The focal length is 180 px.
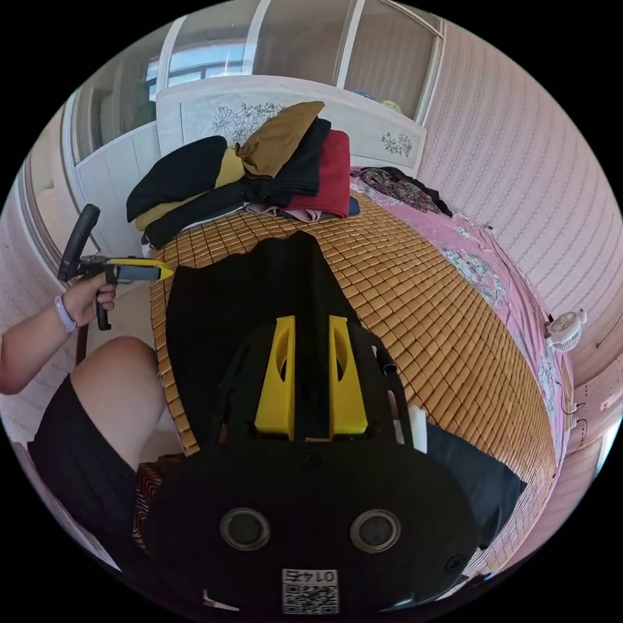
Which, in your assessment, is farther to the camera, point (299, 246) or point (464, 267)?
point (464, 267)

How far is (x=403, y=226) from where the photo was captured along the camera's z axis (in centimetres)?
56.6

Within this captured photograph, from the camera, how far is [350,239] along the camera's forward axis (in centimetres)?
44.0

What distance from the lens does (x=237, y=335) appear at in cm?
23.9

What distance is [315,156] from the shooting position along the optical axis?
318mm

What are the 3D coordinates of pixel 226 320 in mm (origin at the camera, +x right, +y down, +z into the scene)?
(-128, 2, 248)

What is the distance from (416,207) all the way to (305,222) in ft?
2.157

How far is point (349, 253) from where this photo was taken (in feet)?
1.332

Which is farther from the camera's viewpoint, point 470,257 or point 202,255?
point 470,257

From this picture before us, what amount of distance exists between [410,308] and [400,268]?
4.89 inches

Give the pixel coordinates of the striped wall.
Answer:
(519, 169)

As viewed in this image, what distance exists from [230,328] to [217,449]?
21.8 cm

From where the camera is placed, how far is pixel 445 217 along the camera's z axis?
0.766 metres

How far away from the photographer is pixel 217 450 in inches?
1.75

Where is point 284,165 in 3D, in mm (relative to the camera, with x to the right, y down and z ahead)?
(-61, -324, 302)

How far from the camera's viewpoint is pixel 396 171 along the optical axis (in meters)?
0.821

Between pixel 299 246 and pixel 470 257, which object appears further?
pixel 470 257

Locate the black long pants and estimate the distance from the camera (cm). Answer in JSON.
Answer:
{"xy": [259, 305], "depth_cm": 27.1}

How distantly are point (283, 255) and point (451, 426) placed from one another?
0.430 metres
